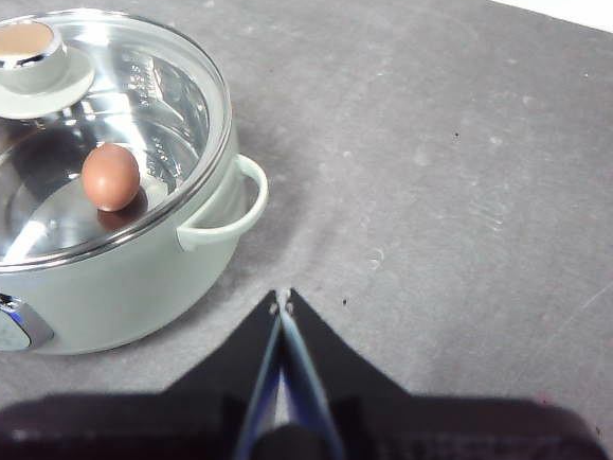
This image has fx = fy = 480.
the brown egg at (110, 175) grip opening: 4.4 centimeters
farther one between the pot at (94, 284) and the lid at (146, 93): the lid
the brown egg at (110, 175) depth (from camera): 35.9 centimeters
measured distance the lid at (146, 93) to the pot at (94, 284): 19.2 centimeters
